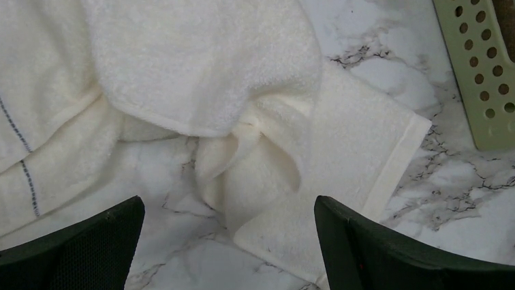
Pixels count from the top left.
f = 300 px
Q: Does the pale green plastic basket seen at 492,78 lie on the left-hand or right-hand side of the gripper?
A: right
Q: How far must I push the gripper forward so the fingertips line up with the pale green plastic basket seen at 492,78 (cm)?
A: roughly 11.5 cm
